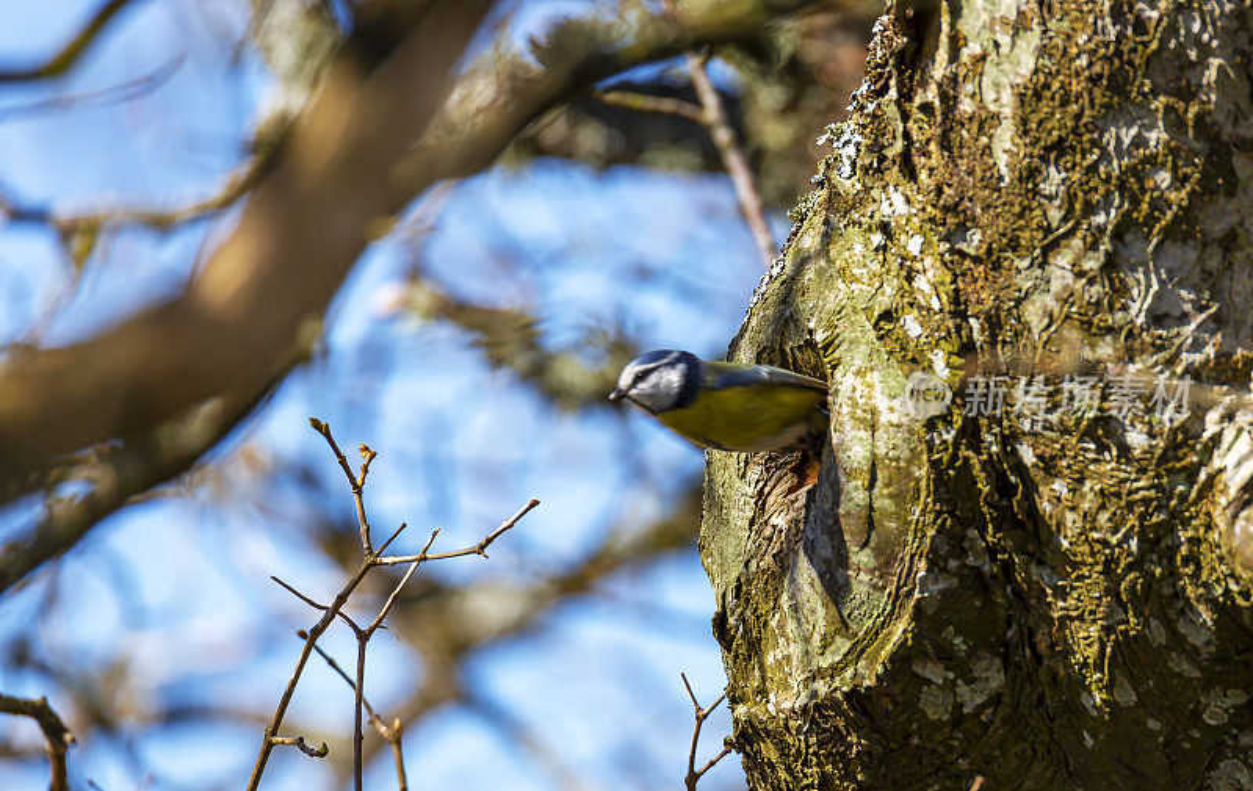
[request] Who's closer to the camera, the blue tit at (724, 400) or the thin twig at (732, 155)?
(A) the thin twig
(B) the blue tit
[reply] B
[request] How wide is the thin twig at (732, 155), so I know how far to open the claw?
[reply] 1.2cm
